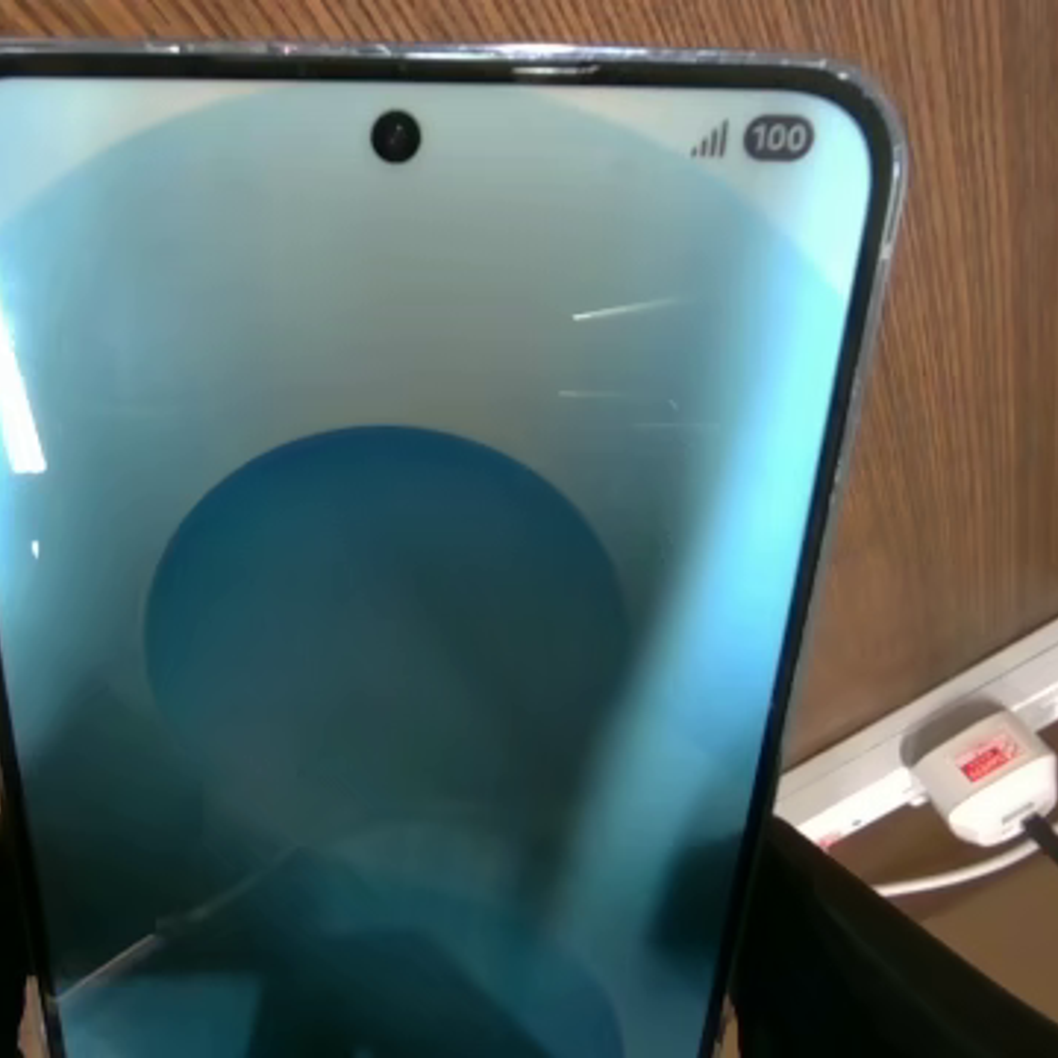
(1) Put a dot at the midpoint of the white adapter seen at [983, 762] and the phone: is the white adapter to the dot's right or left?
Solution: Right
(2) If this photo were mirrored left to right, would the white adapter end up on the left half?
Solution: Yes
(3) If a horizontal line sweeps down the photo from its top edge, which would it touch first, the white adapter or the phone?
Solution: The phone
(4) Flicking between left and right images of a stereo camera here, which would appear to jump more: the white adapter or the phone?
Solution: The phone
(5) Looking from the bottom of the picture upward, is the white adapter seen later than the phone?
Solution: No
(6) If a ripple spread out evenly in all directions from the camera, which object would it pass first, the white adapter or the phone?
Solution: The phone
